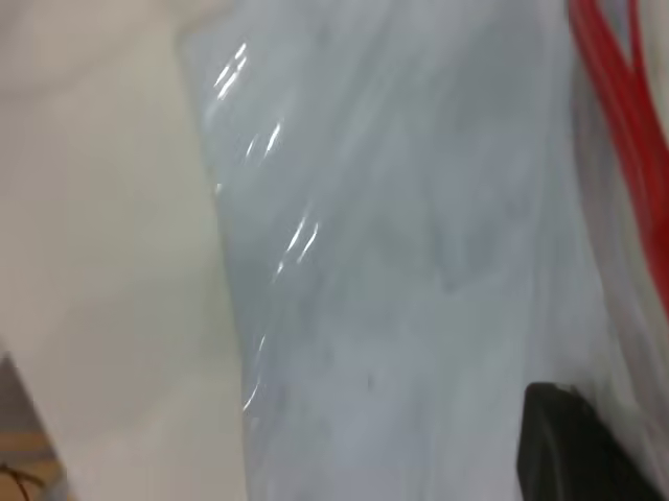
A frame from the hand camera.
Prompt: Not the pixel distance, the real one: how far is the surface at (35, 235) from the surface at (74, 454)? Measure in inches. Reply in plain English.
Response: distance from the surface at (35, 235) to the surface at (74, 454) is roughly 5.1 in

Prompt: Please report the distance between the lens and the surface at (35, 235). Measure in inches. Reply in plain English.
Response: The estimated depth of the surface at (35, 235) from the camera is 14.9 in.

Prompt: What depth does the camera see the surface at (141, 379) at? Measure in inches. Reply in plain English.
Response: The depth of the surface at (141, 379) is 12.7 in.

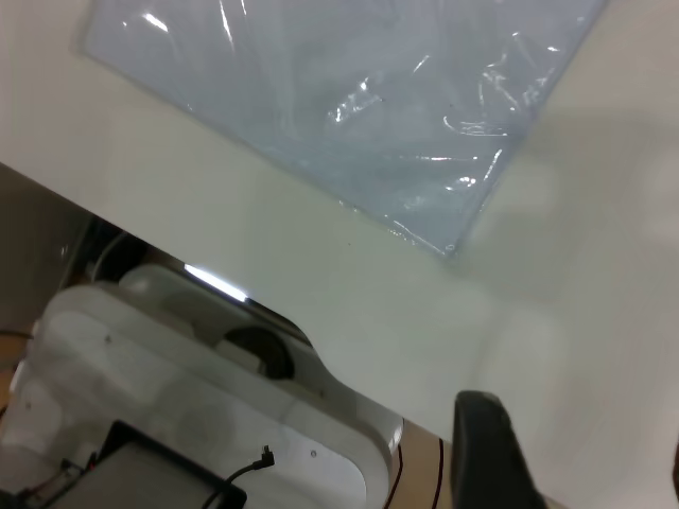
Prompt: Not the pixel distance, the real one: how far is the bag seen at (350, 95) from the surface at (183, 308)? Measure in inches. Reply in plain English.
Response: distance from the bag seen at (350, 95) to the surface at (183, 308) is roughly 25.4 in

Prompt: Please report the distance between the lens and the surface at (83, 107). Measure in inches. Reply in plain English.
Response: The estimated depth of the surface at (83, 107) from the camera is 19.4 in.

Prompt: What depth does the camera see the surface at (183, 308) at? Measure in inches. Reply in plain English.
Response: The depth of the surface at (183, 308) is 39.8 in.

